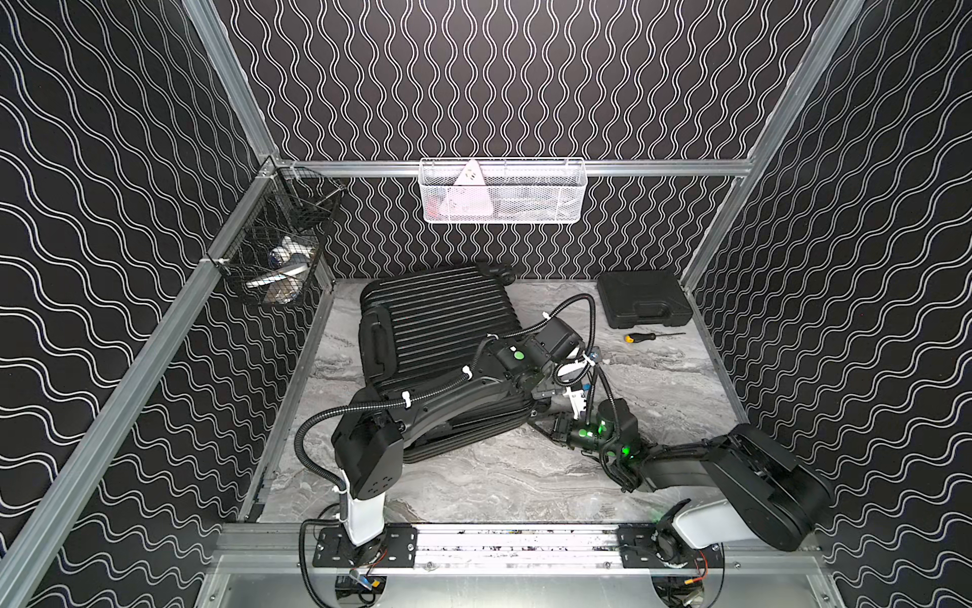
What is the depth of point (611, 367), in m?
1.029
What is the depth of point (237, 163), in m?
0.835
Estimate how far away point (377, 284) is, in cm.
92.7
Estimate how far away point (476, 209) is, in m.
0.900
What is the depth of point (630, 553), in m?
0.747
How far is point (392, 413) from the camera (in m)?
0.468
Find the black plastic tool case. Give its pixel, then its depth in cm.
(652, 297), 109.8 cm
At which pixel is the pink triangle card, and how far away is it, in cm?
(470, 196), 87.5 cm
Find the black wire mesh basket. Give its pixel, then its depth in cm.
(268, 254), 85.3 cm
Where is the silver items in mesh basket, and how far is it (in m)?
(289, 261), 0.876 m
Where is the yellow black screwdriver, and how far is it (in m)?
(633, 338), 1.063 m
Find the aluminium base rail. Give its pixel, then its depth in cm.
(575, 548), 77.1 cm
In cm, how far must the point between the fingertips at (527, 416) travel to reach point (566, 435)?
10.8
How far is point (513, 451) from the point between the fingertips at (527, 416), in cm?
11.1
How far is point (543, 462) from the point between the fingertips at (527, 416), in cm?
12.9
